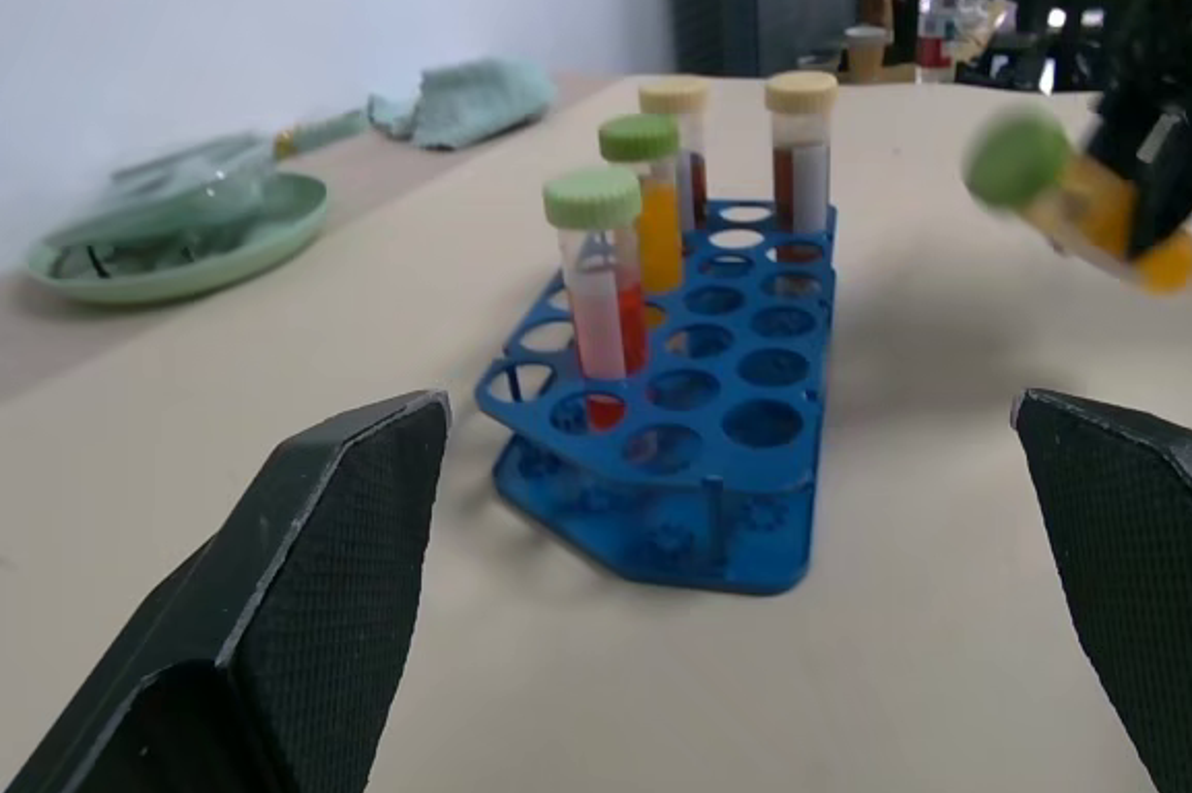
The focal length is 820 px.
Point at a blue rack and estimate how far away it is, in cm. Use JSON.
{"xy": [709, 428], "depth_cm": 27.4}
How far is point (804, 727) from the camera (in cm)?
22.2
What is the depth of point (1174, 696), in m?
0.072
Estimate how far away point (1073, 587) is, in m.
0.090
